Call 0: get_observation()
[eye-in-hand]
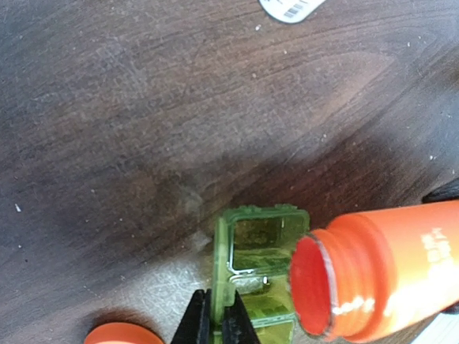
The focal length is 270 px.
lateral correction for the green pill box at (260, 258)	0.7 in to the right
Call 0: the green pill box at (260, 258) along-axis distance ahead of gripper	0.5 in
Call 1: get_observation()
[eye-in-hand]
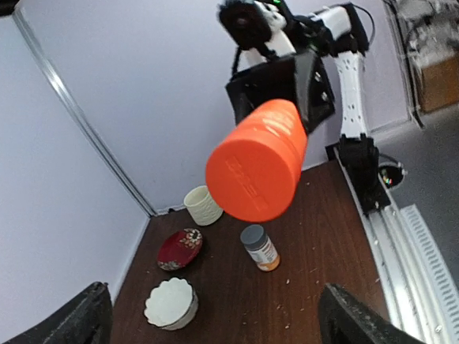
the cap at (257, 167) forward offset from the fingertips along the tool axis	2.4 in
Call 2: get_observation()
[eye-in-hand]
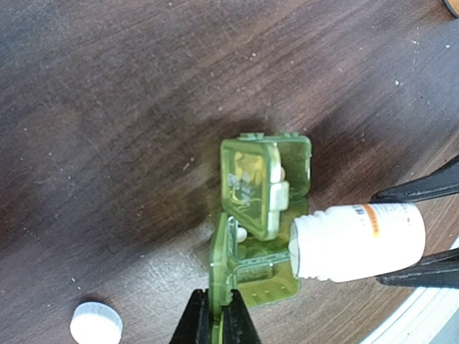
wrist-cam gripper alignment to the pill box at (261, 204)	0.7 in to the right, 1.3 in up
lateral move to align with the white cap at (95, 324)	2.6 in to the left
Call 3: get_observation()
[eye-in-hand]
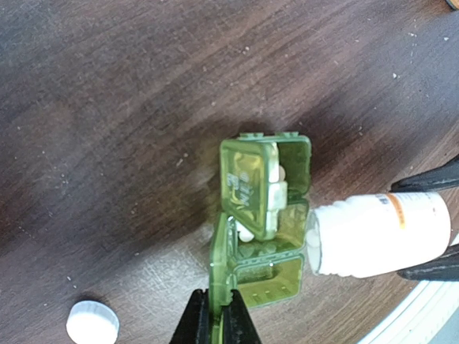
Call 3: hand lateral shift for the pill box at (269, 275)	1.1 in to the right
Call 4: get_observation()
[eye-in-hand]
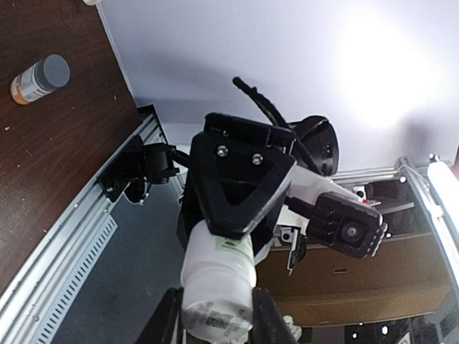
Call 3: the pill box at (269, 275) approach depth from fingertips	1.1 in
